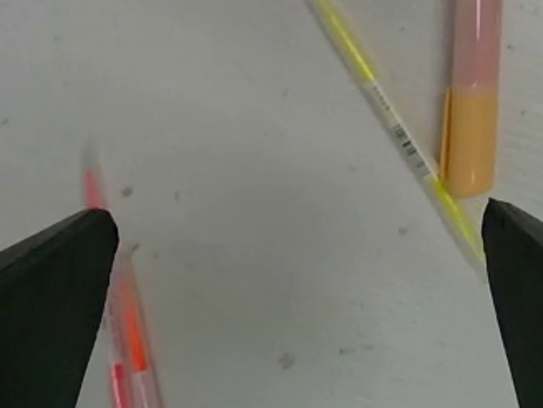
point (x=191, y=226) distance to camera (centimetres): 31.2
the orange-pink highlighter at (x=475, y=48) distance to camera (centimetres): 25.4
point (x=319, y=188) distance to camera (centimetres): 29.4
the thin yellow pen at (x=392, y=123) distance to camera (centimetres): 27.7
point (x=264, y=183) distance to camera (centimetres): 29.9
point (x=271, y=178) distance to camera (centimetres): 29.8
